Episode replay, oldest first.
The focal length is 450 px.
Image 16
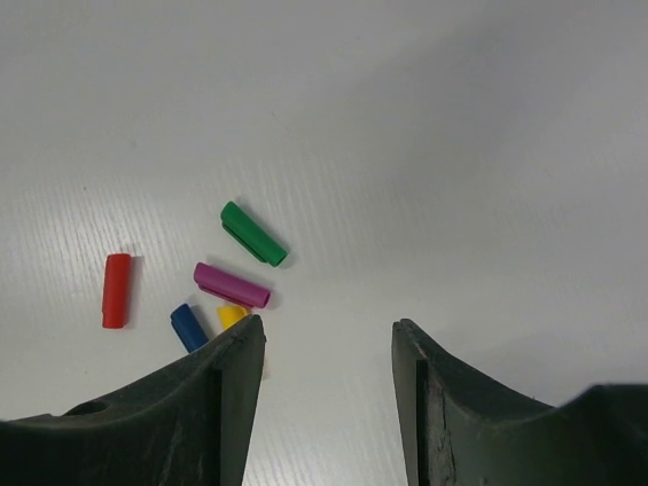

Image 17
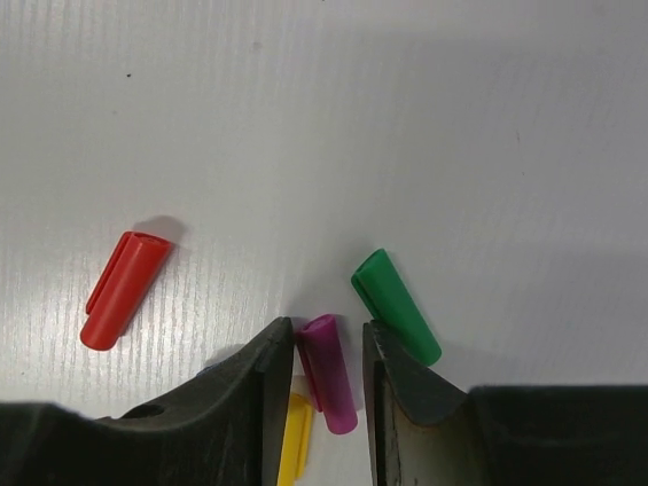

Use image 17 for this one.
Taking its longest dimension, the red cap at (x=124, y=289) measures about 1.6 in.
